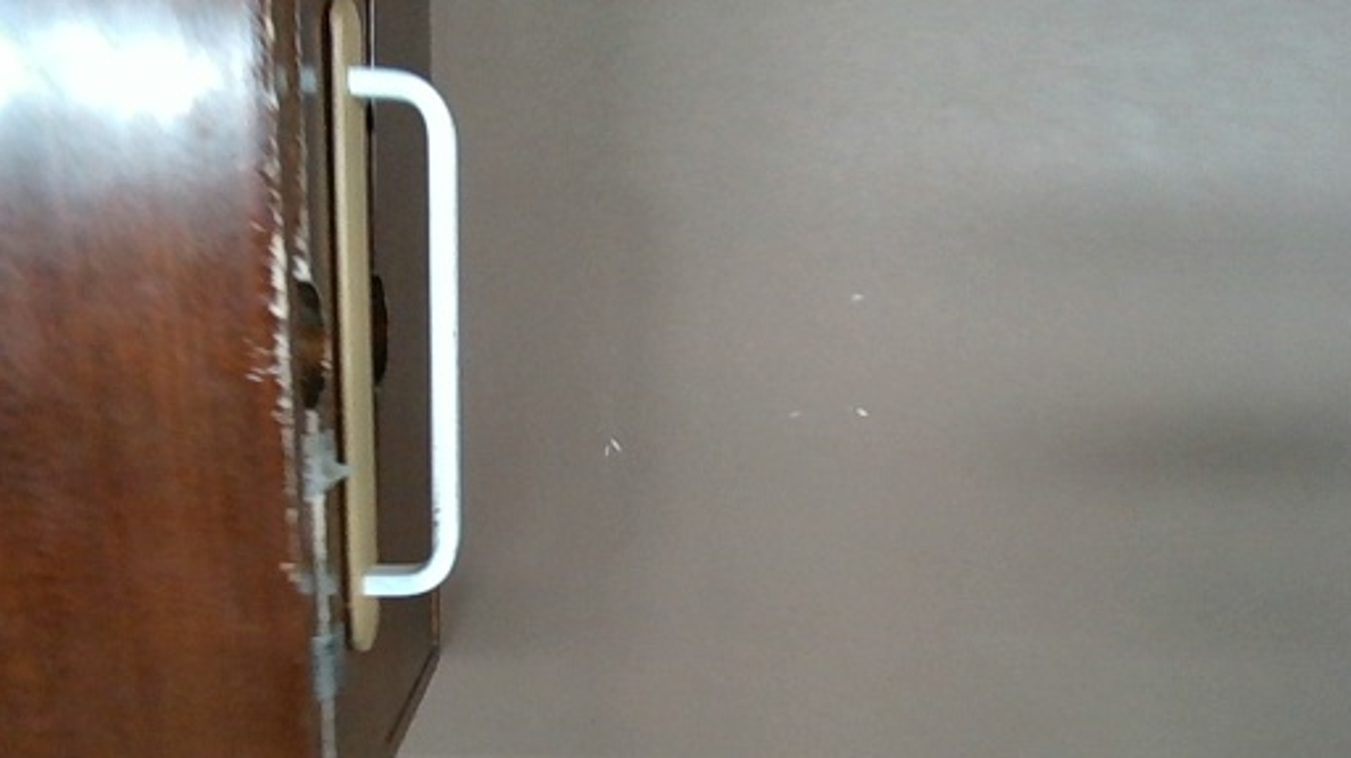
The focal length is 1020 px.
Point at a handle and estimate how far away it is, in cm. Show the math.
Location: (351, 85)
Endpoints: (390, 70), (408, 596)
Apparent size = √((408 - 390)² + (596 - 70)²) = 526 px
Actual size ≈ 16.5 cm
Depth = focal length · actual size / apparent size = 1020 · 16.5 / 526 = 32.0 cm
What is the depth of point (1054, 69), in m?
0.468
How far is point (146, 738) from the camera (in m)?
0.290
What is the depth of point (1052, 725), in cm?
54.2
